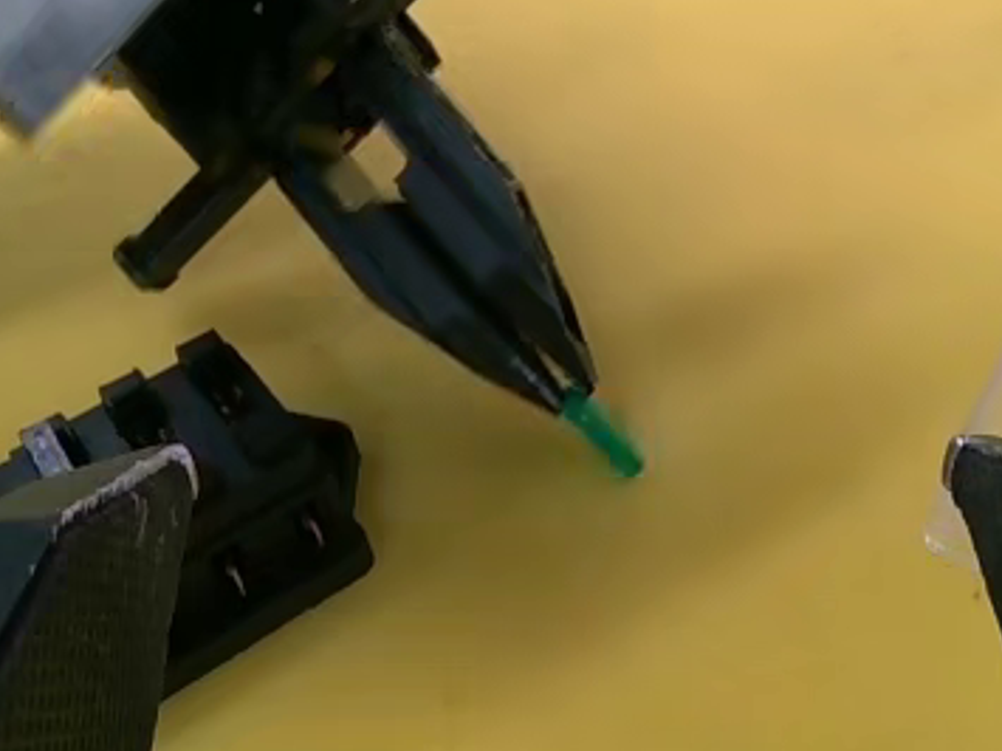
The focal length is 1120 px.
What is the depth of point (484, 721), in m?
0.178
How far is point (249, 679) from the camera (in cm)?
18.8
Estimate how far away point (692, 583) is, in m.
0.188
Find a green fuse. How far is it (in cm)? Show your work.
Pixel: (582, 413)
Edges: (568, 396), (640, 472)
Size in the image = sqrt((640 - 568)**2 + (472 - 396)**2) = 105 px
True size ~ 1.9 cm
Distance = focal length * true size / size in the image = 1120 * 1.9 / 105 = 20.3 cm
